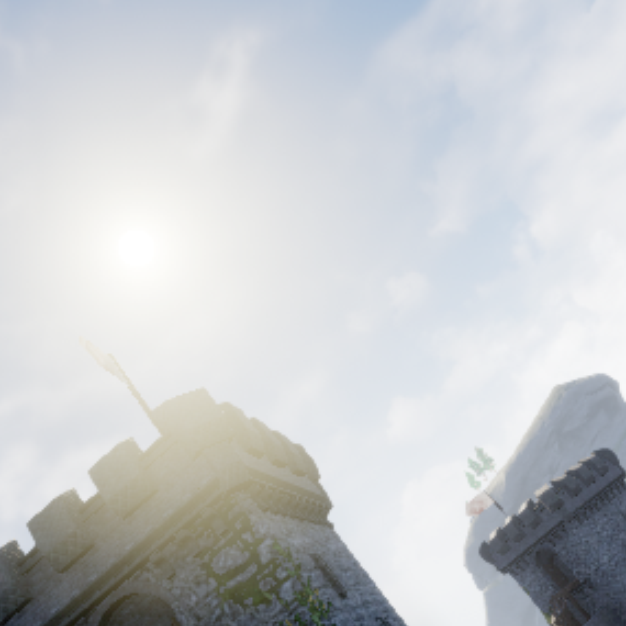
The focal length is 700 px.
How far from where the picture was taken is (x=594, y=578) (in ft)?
192

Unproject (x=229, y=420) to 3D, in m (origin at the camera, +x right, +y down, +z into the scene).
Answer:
(-2.79, 3.66, 22.44)

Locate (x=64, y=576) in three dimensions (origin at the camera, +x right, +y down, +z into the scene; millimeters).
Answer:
(-7428, 7926, 19691)

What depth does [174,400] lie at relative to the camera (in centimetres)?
2027

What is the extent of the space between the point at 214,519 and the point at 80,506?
455 centimetres

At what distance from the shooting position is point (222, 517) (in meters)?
19.6

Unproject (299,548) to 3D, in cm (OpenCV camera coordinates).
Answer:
(-47, 733, 2075)

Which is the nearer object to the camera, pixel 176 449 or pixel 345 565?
pixel 176 449

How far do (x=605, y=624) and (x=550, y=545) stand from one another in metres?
7.70

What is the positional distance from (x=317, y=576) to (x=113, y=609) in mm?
6179

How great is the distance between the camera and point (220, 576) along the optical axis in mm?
18951

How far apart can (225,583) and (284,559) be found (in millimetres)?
1842

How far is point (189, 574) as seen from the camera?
19.2 metres

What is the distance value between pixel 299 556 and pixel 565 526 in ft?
154

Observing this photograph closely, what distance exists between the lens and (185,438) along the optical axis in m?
19.9

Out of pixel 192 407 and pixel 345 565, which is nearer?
pixel 192 407

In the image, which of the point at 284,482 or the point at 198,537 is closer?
the point at 198,537

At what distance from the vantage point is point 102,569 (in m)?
19.5

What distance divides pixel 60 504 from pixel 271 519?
247 inches

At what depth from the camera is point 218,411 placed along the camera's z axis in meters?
20.5

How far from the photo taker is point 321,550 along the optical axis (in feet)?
76.0
